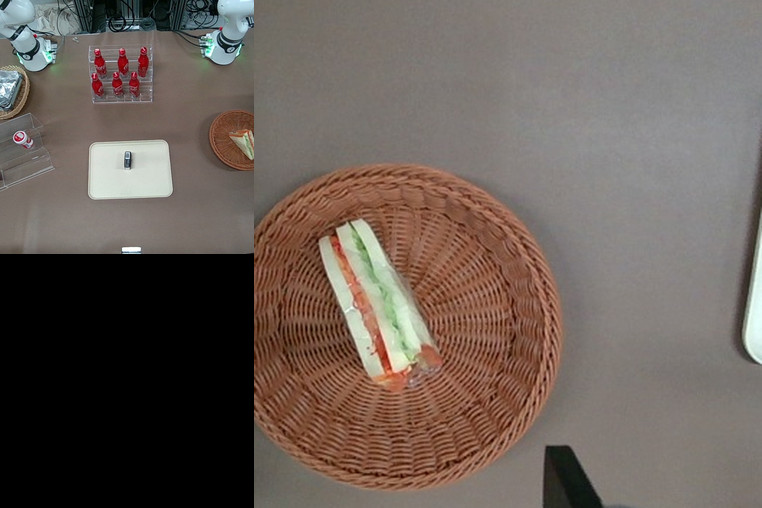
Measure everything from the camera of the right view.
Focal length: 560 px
**Question:** Determine the left-right offset of the basket at 483,347 from the fingertips. Answer in a sentence.
**Answer:** Seen from the wrist camera, the basket at 483,347 is offset from the fingertips by 3.8 cm to the right.

**Question:** From the jaws, how far left or right is the sandwich at 376,298? Answer in a sentence.
**Answer:** In the left-right direction, the sandwich at 376,298 is displaced from the claw by 5.0 cm to the left.

